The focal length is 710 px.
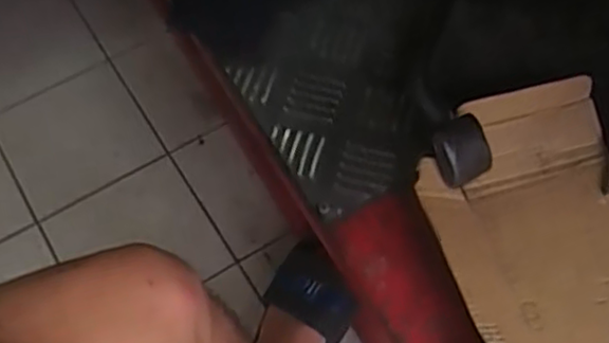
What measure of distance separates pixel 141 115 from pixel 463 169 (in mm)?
683

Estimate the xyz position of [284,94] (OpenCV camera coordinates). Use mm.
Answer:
(-13, -52, 483)

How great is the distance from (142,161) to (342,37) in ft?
1.806

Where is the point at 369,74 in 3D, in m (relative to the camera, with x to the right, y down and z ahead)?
(0.045, -0.067, 0.491)

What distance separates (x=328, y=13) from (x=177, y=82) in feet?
1.808

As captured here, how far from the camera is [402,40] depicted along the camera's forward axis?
0.494 meters

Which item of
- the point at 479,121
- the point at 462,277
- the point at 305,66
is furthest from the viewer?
the point at 305,66

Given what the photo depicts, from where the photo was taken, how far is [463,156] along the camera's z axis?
1.382ft

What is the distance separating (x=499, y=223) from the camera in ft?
1.418

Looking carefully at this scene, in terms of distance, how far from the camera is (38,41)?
107.6cm

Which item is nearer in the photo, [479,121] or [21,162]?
[479,121]

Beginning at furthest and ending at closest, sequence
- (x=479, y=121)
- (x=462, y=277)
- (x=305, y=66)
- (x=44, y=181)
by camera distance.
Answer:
(x=44, y=181) → (x=305, y=66) → (x=479, y=121) → (x=462, y=277)

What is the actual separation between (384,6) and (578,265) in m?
0.225

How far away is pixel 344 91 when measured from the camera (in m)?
0.482

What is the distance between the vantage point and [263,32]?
0.507 meters

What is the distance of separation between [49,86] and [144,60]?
143 mm

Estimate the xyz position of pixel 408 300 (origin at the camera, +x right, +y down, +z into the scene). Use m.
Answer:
(0.062, 0.076, 0.415)

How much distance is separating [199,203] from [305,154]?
20.51 inches

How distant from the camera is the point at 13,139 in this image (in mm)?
1011

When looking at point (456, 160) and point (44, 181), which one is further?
point (44, 181)

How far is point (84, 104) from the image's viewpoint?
102.8 centimetres

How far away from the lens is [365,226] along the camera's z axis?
43.9cm

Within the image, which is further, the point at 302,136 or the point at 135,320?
the point at 302,136
